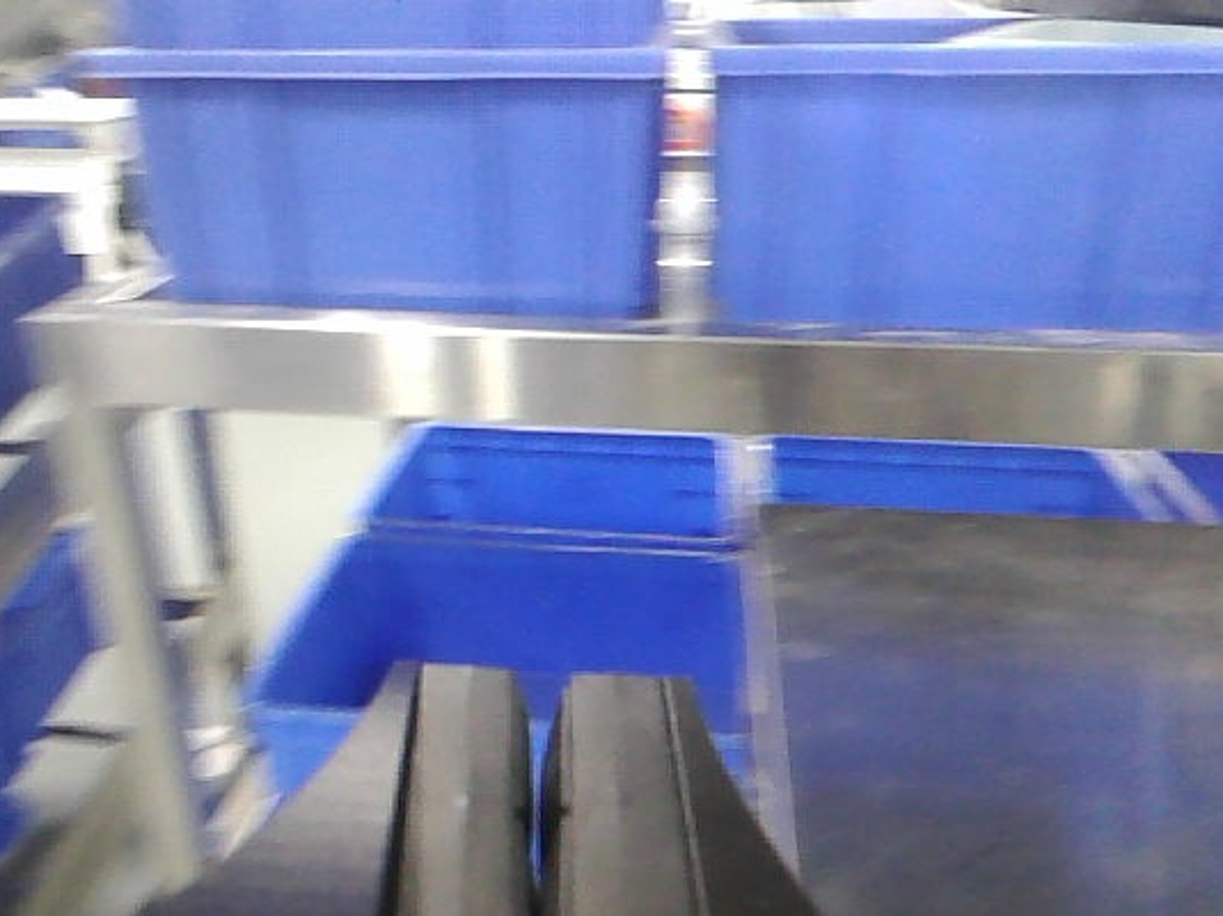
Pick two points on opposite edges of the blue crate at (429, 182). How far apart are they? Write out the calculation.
Actual size ≈ 32.0 cm
Edges: (147, 182), (656, 182)
Size in pixels = 656 - 147 = 509 px
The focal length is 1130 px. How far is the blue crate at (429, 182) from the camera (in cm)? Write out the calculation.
Distance = focal length × actual size / size in pixels = 1130 × 32.0 / 509 = 71.0 cm
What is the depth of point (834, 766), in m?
0.456
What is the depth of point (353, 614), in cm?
120.6
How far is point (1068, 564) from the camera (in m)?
0.588
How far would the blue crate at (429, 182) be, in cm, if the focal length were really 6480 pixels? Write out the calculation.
Distance = focal length × actual size / size in pixels = 6480 × 32.0 / 509 = 407.4 cm
